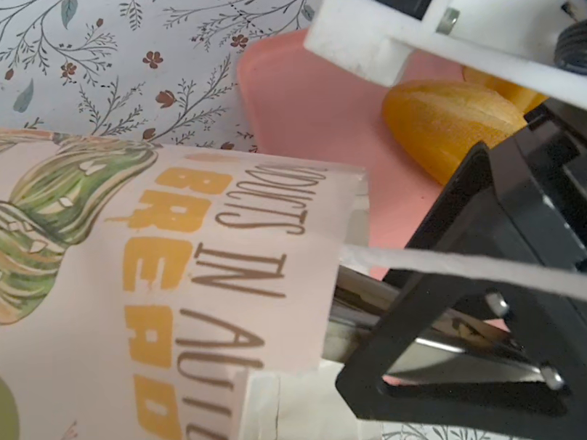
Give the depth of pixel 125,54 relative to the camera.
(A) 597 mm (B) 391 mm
(B) 391 mm
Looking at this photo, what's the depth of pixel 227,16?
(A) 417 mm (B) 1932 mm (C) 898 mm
(A) 417 mm
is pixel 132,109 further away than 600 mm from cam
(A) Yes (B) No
(B) No
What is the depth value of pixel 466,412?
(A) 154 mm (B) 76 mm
(A) 154 mm
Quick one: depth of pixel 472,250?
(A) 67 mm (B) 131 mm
(B) 131 mm
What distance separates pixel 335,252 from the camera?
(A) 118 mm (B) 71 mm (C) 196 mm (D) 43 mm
(A) 118 mm
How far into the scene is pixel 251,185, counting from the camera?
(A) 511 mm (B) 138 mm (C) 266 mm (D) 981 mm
(B) 138 mm
